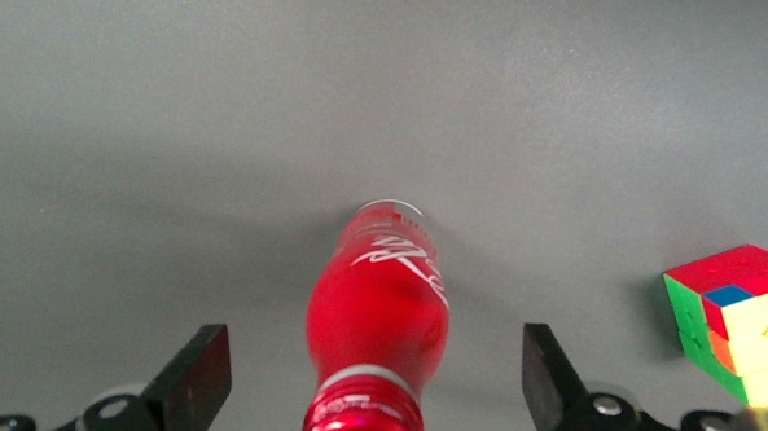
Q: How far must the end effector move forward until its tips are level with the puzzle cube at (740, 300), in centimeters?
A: Roughly 8.7 cm ahead of the tips.
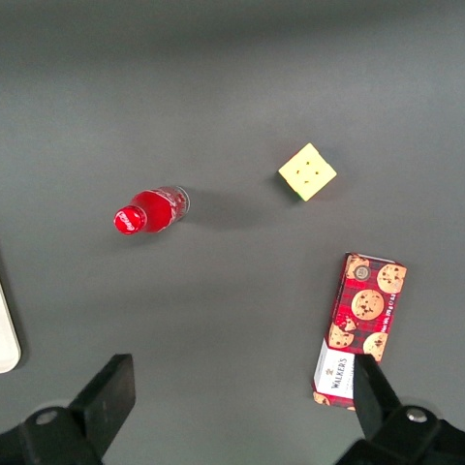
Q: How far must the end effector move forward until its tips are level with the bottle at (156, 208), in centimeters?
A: Roughly 28.0 cm ahead of the tips.
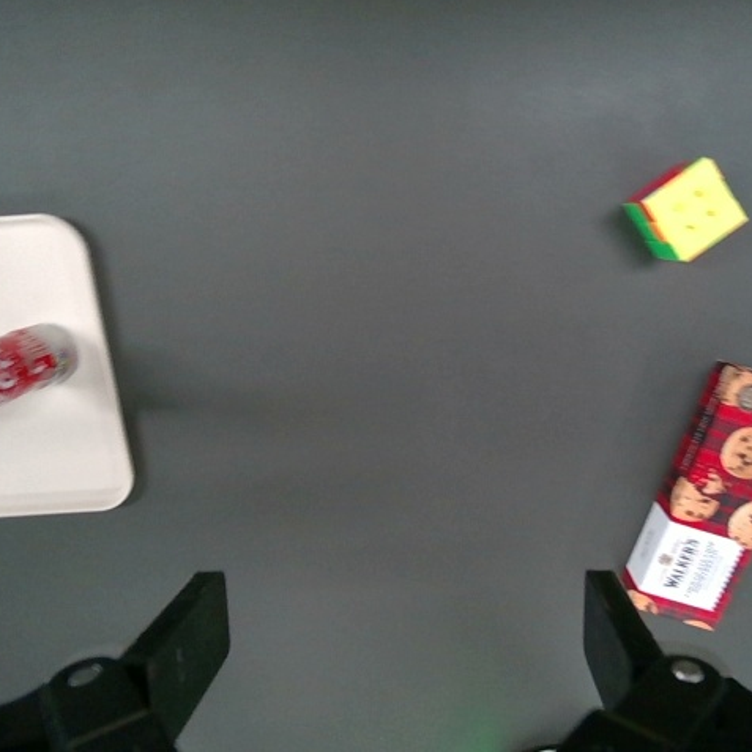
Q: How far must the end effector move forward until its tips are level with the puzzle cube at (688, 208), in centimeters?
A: Roughly 31.8 cm ahead of the tips.
